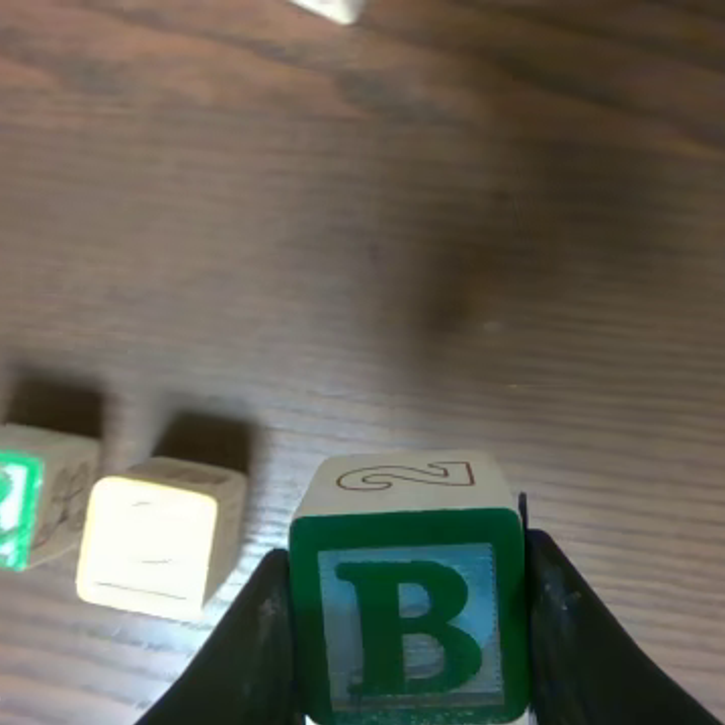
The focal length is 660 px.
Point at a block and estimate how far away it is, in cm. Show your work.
Pixel: (406, 543)
Endpoints: (293, 593), (523, 586)
Apparent size = sqrt((523 - 293)^2 + (593 - 586)^2) = 230 px
Real size ≈ 3.0 cm
Depth = focal length * real size / apparent size = 660 * 3.0 / 230 = 8.6 cm
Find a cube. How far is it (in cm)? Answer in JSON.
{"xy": [163, 529], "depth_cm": 15.2}
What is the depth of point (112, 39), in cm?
18.3
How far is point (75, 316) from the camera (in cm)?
18.3
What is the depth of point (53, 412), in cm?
18.4
